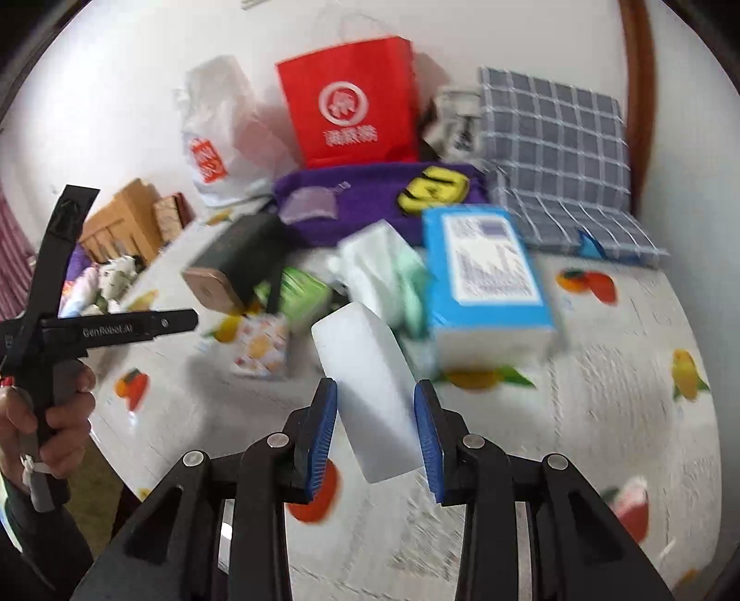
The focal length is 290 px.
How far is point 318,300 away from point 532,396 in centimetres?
20.3

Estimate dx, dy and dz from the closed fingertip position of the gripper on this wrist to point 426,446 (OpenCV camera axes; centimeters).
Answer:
(1.5, 0.6, -4.5)

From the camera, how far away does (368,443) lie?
0.11 meters

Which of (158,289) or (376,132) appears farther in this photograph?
(376,132)

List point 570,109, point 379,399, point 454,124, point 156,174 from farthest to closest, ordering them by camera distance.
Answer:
1. point 156,174
2. point 454,124
3. point 570,109
4. point 379,399

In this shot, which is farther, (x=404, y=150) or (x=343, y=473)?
(x=404, y=150)

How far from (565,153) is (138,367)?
0.67 m

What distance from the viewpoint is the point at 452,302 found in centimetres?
19.0

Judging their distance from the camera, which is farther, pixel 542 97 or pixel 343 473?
pixel 542 97

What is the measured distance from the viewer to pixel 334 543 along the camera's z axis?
0.14 meters

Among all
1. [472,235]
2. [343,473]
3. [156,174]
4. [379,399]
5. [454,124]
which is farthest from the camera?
[156,174]

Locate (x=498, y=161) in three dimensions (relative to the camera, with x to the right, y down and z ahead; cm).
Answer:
(17.8, -22.4, 34.6)

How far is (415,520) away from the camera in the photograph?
147 mm

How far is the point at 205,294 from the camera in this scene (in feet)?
0.95

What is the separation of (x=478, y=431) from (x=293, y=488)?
6.14 inches

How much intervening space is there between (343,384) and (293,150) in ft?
1.90

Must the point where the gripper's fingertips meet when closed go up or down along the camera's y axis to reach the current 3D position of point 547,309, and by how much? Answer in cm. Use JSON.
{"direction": "up", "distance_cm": 4.0}

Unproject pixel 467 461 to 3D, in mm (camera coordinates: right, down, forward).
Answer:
(26, 41, 70)

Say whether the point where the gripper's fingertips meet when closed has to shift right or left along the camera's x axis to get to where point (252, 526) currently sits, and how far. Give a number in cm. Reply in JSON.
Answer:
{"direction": "left", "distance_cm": 2.7}

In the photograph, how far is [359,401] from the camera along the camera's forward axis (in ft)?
0.37

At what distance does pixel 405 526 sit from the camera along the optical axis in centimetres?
14.6

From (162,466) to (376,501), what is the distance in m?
0.20

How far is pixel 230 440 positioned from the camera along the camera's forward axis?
0.20m

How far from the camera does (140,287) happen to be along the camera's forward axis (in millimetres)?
397

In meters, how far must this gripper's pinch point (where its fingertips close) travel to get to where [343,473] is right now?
0.09

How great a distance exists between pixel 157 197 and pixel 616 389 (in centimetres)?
127.7

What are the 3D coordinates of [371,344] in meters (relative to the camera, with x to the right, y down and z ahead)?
(-0.002, 0.012, 0.117)
